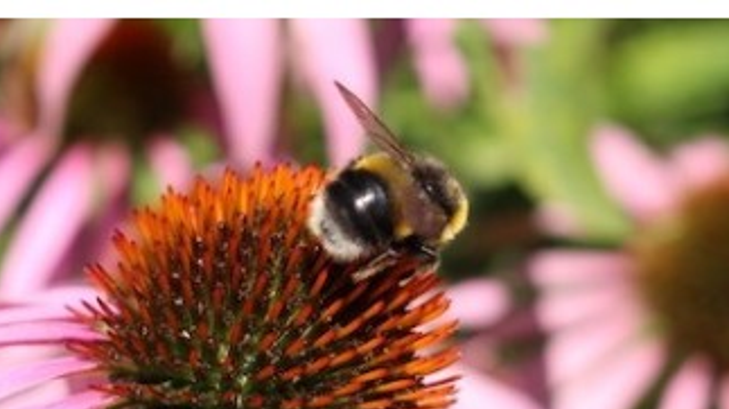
1. Along the viewing direction, how far away is the bumblebee at pixel x=387, y=199? Answer in mm. Tell me briefly.
Close to 256 mm.
2. The bumblebee at pixel x=387, y=199: how wide? Answer in mm. Answer in a sentence.
That'd be about 11 mm.
3. Work out how far the spiny disc floret at pixel x=271, y=349 is from the camera's viewpoint. Answer in mm. Answer in a sentence.
The spiny disc floret at pixel x=271, y=349 sits about 260 mm away.
4. Checking: how far is the bumblebee at pixel x=387, y=199 from the spiny disc floret at pixel x=271, y=349? Answer in mm. Tell me briefly.
approx 18 mm
